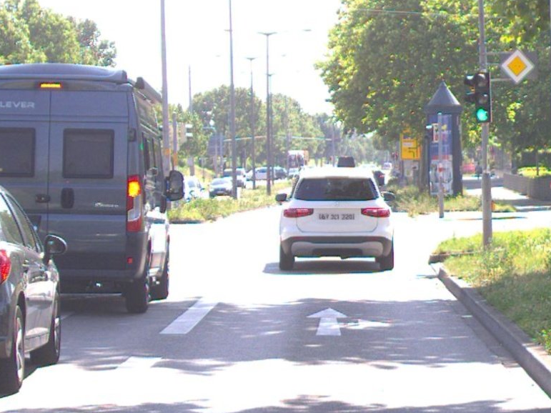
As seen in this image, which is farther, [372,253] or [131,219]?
[372,253]

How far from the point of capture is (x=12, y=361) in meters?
16.7

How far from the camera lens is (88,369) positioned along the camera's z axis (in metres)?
19.0

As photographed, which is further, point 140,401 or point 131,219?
point 131,219

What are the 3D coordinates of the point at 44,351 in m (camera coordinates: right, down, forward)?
(-1.64, 1.02, 17.47)

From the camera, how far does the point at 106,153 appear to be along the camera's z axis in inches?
1035

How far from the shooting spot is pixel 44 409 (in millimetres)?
15785

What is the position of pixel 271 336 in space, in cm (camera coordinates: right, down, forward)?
(-4, 123, 2316)

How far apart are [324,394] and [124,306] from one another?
36.6 ft

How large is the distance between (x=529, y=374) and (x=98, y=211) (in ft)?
27.3

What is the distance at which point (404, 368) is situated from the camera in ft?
63.8

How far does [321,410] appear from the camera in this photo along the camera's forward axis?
1591 cm

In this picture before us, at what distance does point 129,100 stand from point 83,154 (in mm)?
758

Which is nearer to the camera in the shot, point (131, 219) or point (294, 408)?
point (294, 408)

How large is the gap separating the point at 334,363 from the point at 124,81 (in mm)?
7385

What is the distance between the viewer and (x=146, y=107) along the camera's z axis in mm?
26295

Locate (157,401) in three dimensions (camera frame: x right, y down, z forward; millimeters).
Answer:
(-785, 1289, 16374)

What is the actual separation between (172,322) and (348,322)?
185 cm

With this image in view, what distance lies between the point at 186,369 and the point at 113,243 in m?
7.27

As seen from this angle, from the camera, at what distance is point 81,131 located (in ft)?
86.3

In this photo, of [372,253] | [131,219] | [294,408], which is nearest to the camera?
[294,408]

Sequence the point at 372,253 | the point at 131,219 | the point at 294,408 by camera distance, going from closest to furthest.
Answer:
the point at 294,408
the point at 131,219
the point at 372,253

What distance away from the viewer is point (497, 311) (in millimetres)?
26294
